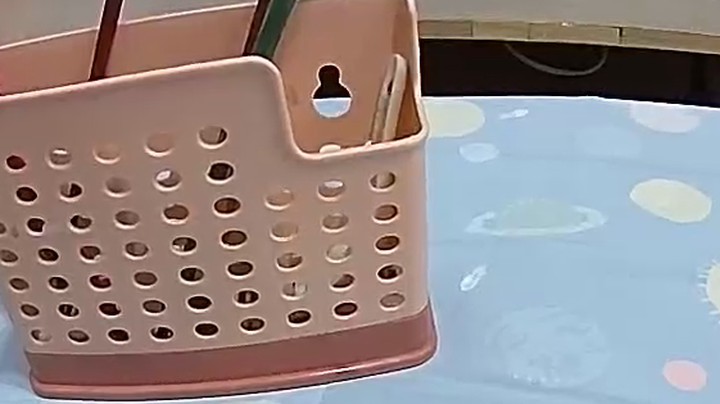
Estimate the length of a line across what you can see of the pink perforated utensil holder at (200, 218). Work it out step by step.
Actual span ~ 15.9 cm
Edge pixels: (163, 15), (212, 392)
Span in pixels = sqrt((212 - 163)**2 + (392 - 15)**2) = 380 px
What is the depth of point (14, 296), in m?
0.314
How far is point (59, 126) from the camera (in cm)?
25.7
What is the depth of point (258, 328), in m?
0.323
